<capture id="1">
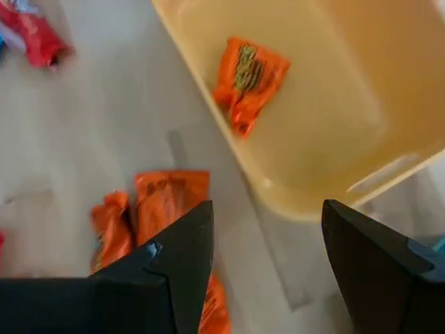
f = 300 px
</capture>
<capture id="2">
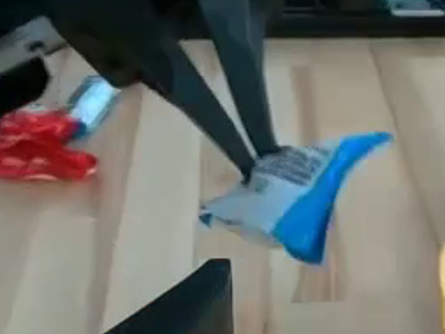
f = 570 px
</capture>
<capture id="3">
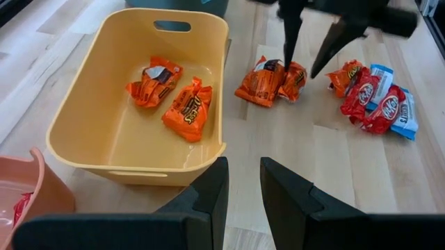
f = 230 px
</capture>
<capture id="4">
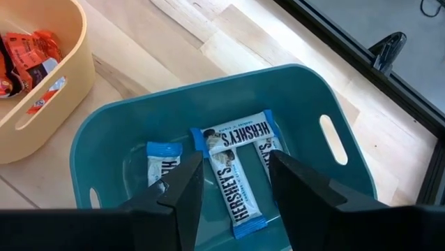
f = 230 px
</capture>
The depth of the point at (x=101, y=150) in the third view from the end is 406 mm.
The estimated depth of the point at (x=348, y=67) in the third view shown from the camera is 333 mm.
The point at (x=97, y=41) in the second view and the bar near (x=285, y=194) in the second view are 97 mm apart.
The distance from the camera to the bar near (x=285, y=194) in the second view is 129 mm.
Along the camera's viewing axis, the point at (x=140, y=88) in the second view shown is 463 mm out.
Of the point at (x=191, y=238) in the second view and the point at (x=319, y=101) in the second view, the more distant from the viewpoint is the point at (x=319, y=101) in the second view.
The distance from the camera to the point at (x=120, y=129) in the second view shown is 423 mm.
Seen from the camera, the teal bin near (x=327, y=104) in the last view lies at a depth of 201 mm.
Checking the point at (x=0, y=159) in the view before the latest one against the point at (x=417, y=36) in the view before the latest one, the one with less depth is the point at (x=0, y=159) in the view before the latest one.
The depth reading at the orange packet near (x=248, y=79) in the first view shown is 216 mm.
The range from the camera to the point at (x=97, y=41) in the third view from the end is 196 mm.
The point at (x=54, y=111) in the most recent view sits 179 mm from the camera.
